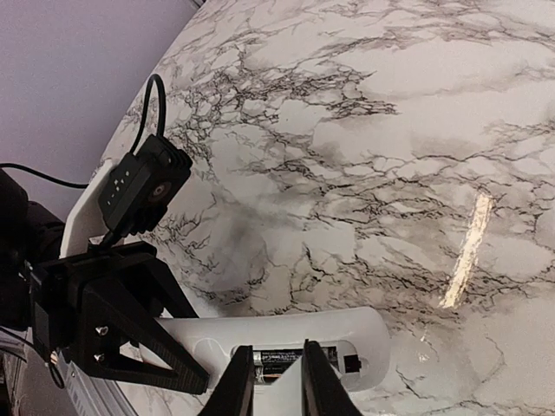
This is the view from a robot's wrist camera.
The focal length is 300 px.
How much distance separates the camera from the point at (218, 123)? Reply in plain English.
The z-distance from the camera to the point at (218, 123) is 0.352 meters.

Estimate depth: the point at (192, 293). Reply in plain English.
The point at (192, 293) is at a depth of 0.273 meters.

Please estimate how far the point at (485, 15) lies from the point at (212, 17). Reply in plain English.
The distance separating the point at (485, 15) and the point at (212, 17) is roughly 0.502 meters.

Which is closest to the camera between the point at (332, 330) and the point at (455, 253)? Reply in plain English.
Looking at the point at (332, 330) and the point at (455, 253), the camera sits closer to the point at (332, 330).

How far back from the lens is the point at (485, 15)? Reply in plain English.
The estimated depth of the point at (485, 15) from the camera is 0.202 meters.

